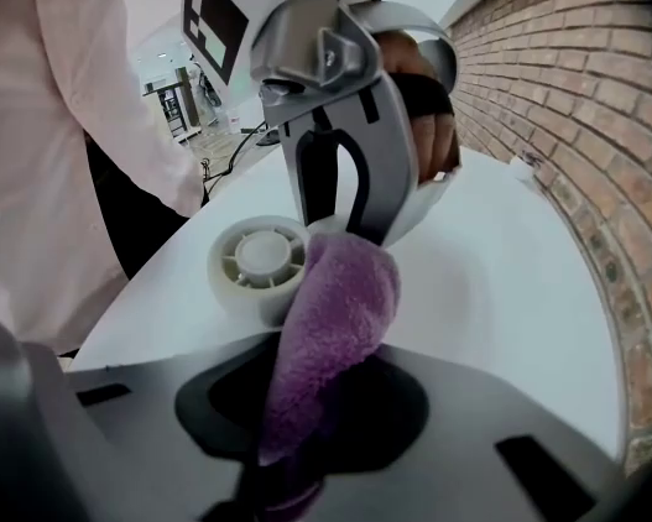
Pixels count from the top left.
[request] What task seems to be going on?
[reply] Someone appears to be handling a cloth with two grippers.
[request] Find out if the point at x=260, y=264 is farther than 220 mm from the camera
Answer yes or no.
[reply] No
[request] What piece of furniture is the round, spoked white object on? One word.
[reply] Table
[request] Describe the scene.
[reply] A wide-angle view shows a white table beside a brick wall, with a person in a light pink top standing at the left. A gray hand-held gripper reaches in from the top and touches a fuzzy purple cloth, which extends down to the gripper at the bottom of the view. A round white object with spokes sits on the table.
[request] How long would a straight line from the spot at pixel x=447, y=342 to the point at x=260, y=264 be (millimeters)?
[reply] 143
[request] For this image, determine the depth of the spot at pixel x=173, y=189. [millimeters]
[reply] 192
